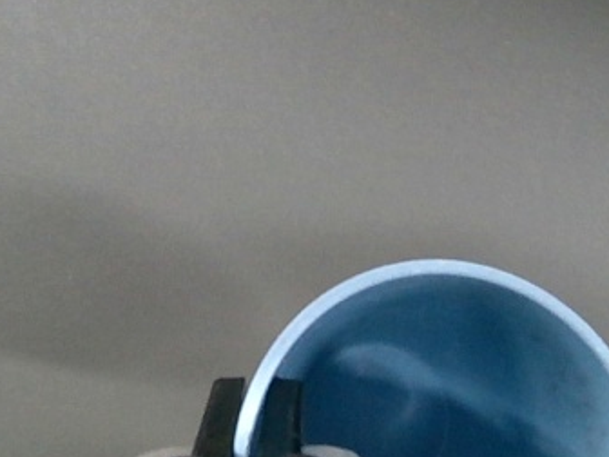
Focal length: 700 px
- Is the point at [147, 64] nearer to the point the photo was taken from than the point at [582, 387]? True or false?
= false
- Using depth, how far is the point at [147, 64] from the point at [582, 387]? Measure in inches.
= 8.9
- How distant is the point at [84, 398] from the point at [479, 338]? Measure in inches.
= 8.7
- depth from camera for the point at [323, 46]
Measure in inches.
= 12.4
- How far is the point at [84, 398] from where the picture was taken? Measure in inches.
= 13.4
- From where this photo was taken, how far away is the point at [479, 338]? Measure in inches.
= 7.5
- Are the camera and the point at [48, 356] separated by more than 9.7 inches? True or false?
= true
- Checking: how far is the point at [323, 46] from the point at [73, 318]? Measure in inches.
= 6.8
